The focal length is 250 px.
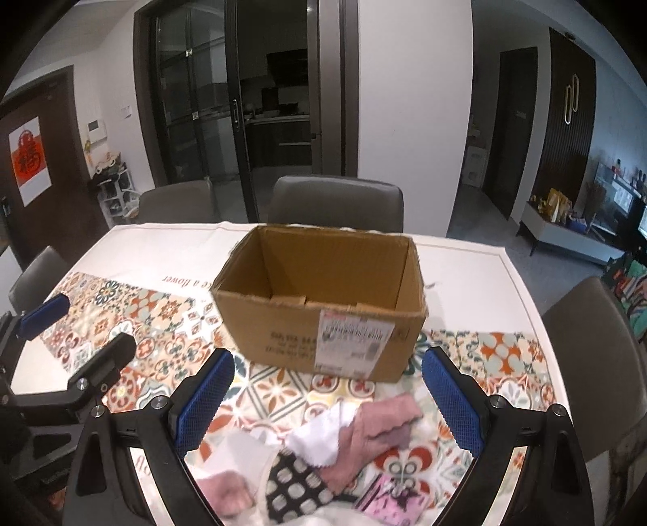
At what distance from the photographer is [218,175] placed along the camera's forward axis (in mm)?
1565

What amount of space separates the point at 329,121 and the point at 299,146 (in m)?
1.88

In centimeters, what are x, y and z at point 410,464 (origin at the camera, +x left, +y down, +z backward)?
(-10.2, 22.8, -23.1)

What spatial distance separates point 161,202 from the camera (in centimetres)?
70.9

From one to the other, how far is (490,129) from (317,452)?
364.7cm

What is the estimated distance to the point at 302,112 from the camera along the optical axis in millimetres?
2827

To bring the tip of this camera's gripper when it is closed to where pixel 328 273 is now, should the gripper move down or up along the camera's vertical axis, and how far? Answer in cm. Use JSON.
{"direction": "up", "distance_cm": 4.5}

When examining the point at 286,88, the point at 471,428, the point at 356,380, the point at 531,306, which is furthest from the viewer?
the point at 286,88

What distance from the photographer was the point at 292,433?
10.38 inches

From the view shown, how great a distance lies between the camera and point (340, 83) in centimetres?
103.1

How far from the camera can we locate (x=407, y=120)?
3.389ft

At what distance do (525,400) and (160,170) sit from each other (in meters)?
2.28

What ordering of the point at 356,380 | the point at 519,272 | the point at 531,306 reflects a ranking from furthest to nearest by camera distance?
the point at 519,272 > the point at 531,306 > the point at 356,380

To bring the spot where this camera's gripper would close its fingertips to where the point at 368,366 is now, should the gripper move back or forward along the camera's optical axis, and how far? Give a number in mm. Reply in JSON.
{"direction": "forward", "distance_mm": 160}

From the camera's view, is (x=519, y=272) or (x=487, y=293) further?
(x=519, y=272)

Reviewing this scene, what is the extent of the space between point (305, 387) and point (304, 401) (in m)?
0.02

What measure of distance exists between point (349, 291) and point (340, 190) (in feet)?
1.09

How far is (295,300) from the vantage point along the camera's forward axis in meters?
0.43

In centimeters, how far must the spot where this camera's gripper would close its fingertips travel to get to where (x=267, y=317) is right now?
14.2

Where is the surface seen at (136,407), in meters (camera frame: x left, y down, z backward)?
(0.305, 0.205, -0.270)

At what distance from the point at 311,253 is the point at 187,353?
0.26 meters

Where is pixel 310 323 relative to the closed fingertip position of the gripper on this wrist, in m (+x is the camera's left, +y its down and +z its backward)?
(0.018, 0.009, -0.120)

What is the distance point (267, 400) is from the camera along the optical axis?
0.31m

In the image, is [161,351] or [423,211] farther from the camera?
[423,211]

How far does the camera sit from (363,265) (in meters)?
0.36

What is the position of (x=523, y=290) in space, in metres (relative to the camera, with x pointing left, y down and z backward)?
(-0.441, 0.027, -0.435)

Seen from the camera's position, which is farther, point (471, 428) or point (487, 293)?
point (487, 293)
